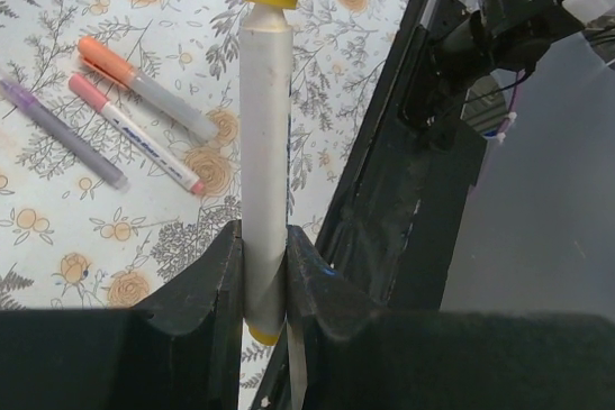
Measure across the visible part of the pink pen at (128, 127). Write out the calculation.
True size ≈ 12.6 cm
Endpoints: (71, 78), (204, 193)
Size in the image = sqrt((204 - 71)^2 + (193 - 78)^2) = 176 px
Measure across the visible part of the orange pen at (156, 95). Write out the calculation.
True size ≈ 11.8 cm
Endpoints: (77, 43), (216, 135)
Size in the image = sqrt((216 - 77)^2 + (135 - 43)^2) = 167 px
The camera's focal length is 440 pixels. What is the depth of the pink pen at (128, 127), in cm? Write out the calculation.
Distance from the camera = focal length * true size / size in the image = 440 * 12.6 / 176 = 31.5 cm
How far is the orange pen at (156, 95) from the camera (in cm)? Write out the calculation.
Distance from the camera = focal length * true size / size in the image = 440 * 11.8 / 167 = 31.1 cm
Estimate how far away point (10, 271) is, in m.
0.274
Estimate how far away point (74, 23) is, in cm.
33.2
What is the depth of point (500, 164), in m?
0.493
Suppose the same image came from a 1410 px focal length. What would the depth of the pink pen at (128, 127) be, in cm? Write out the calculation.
Distance from the camera = focal length * true size / size in the image = 1410 * 12.6 / 176 = 100.9 cm
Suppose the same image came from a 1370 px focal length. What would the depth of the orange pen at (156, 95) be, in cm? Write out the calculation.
Distance from the camera = focal length * true size / size in the image = 1370 * 11.8 / 167 = 96.8 cm
